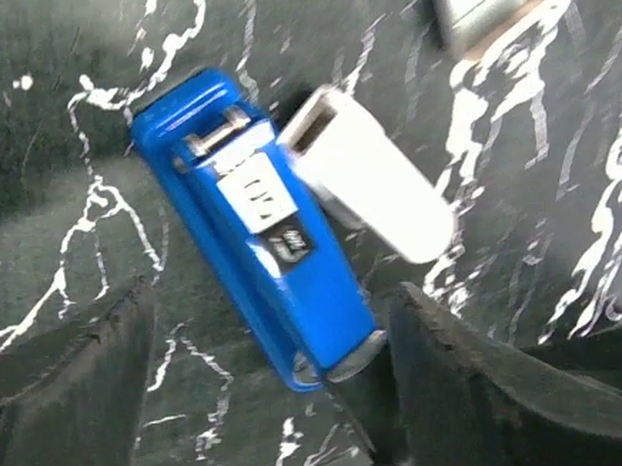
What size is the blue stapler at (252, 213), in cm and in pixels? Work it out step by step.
Physical span ≈ 9.6 cm
Edges: (175, 89), (345, 362)
Apparent span = √((345 - 175)² + (362 - 89)²) = 322 px
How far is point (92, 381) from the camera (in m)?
0.105
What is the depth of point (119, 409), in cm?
12.2
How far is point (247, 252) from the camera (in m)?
0.170
